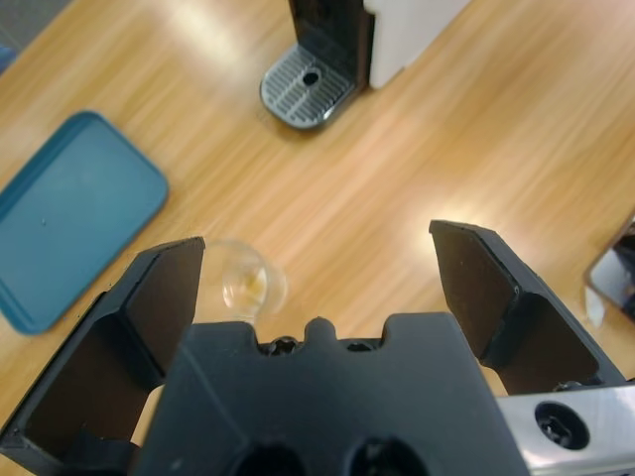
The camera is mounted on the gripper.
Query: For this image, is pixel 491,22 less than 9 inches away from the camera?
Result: no
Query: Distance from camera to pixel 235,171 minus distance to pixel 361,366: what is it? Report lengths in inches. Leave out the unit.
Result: 10.7
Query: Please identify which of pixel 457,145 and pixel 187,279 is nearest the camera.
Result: pixel 187,279
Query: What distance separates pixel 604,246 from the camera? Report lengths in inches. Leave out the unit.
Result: 10.9
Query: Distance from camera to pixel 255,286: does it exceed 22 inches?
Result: no
